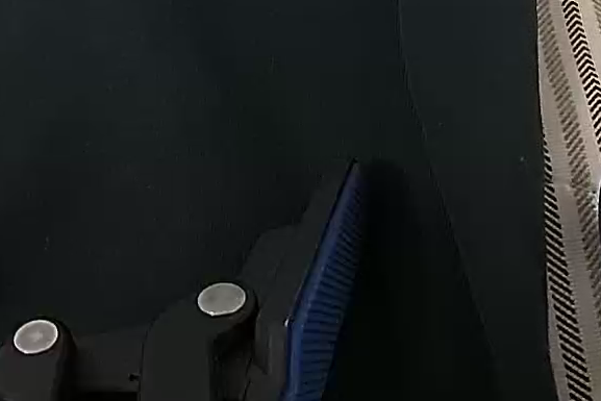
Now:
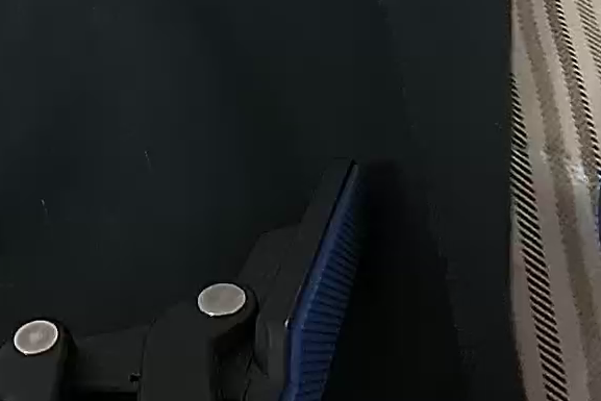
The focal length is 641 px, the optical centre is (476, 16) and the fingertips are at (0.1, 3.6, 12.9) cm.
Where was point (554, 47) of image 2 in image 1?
[577, 74]
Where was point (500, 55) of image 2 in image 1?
[527, 86]
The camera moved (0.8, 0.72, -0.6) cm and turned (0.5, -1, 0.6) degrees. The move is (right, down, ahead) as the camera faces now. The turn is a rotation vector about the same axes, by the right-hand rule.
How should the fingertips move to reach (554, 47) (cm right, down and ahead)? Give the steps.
Same point in image 1: (577, 74)
Lens distortion: small
Without the rotation = (577, 74) rotated by (-0.5, 1, -0.6) degrees = (589, 79)
Disparity in x = 589 - 554 = 35 px
Pixels from centre = 589 - 476 = 113 px
Depth = (focal length × move right - pixels from centre × move ahead) / disparity = (641 × 0.8 - 113 × (-0.6)) / 35 = (512.8 - (-67.8)) / 35 = 580.6 / 35 = 16.6 cm
Right of the camera = (x - centre x) × depth / focal length = (554 - 476) × 16.6 / 641 = 2.0 cm
Down from the camera = (y - centre y) × depth / focal length = (47 - 16) × 16.6 / 641 = 0.8 cm
Offset = (right, down, depth) - fingertips = (2.0, 0.8, 16.6) - (0.1, 3.6, 12.9) = (1.9, -2.8, 3.7) cm
Would closing now pinch that exact spot? no
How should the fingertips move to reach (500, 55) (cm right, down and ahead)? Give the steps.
Same point in image 1: (527, 86)
Lens distortion: small
Without the rotation = (527, 86) rotated by (-0.5, 1, -0.6) degrees = (539, 91)
Disparity in x = 539 - 500 = 39 px
Pixels from centre = 539 - 476 = 63 px
Depth = (focal length × move right - pixels from centre × move ahead) / disparity = (641 × 0.8 - 63 × (-0.6)) / 39 = (512.8 - (-37.8)) / 39 = 550.6 / 39 = 14.1 cm
Right of the camera = (x - centre x) × depth / focal length = (500 - 476) × 14.1 / 641 = 0.5 cm
Down from the camera = (y - centre y) × depth / focal length = (55 - 16) × 14.1 / 641 = 0.9 cm
Offset = (right, down, depth) - fingertips = (0.5, 0.9, 14.1) - (0.1, 3.6, 12.9) = (0.4, -2.7, 1.2) cm
Would closing now pinch that exact spot? no
